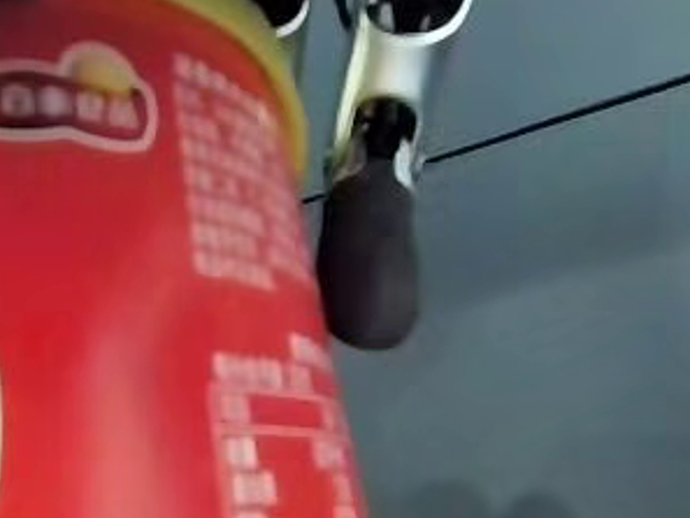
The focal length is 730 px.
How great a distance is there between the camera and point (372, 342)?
0.110m

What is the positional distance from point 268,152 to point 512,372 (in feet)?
0.456

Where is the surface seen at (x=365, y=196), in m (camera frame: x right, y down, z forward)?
(0.003, -0.009, 0.113)

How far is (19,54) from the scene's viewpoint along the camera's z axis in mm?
57

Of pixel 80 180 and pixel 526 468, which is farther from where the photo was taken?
pixel 526 468

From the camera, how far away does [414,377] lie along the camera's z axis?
0.202 m

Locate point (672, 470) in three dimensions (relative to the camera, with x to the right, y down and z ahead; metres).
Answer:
(0.074, 0.050, 0.188)

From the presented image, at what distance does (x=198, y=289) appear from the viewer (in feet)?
0.195

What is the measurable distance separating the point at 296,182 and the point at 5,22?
37mm

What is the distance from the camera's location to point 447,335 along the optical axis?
203mm

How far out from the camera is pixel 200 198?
0.063m

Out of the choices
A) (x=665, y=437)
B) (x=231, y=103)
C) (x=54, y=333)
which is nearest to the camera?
(x=54, y=333)

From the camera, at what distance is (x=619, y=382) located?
0.638 ft

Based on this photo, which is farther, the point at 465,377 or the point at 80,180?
the point at 465,377

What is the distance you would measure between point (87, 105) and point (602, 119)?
17.4 centimetres

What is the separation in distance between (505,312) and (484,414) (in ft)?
0.088

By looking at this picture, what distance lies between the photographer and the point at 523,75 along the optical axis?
216mm

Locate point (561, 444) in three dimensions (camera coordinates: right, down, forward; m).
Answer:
(0.051, 0.046, 0.193)

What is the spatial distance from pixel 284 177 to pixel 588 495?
145mm

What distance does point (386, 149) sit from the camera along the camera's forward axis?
11.8cm

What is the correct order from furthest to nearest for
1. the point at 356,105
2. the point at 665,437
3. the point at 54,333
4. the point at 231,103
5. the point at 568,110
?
the point at 568,110
the point at 665,437
the point at 356,105
the point at 231,103
the point at 54,333

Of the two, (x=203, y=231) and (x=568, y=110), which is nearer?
(x=203, y=231)

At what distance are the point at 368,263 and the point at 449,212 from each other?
105 millimetres
